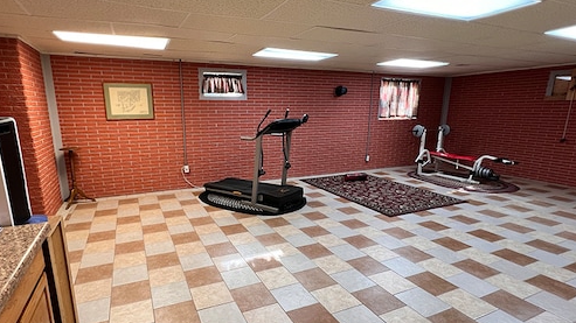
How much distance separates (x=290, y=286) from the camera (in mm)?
2449

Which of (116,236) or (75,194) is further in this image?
(75,194)

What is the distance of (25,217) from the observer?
4.91 feet

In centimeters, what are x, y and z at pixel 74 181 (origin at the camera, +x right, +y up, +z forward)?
(-332, -31, 426)

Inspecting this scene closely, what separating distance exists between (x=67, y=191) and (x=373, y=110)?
6252mm

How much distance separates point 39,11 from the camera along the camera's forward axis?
2308 mm

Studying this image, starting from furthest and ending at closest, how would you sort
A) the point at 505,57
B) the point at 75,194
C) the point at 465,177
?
the point at 465,177 → the point at 505,57 → the point at 75,194

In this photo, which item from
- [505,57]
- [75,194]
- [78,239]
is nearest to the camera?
[78,239]

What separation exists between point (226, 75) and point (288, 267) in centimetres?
383

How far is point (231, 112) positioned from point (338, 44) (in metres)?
2.32

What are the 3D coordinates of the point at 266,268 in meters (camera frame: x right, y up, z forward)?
(-0.20, -1.00, 2.70)

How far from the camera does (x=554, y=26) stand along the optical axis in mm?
3255

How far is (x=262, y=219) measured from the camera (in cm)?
392

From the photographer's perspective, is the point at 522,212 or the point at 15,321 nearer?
the point at 15,321

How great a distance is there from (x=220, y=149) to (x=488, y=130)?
593cm

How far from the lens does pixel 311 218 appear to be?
13.3ft

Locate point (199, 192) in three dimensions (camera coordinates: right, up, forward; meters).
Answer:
(-1.58, -0.56, 5.08)

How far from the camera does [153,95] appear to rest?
4.74m

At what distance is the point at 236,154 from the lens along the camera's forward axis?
5649mm

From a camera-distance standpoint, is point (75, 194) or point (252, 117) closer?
point (75, 194)

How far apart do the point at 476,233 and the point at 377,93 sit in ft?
13.4

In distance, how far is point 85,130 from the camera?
434cm

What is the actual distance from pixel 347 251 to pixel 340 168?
153 inches
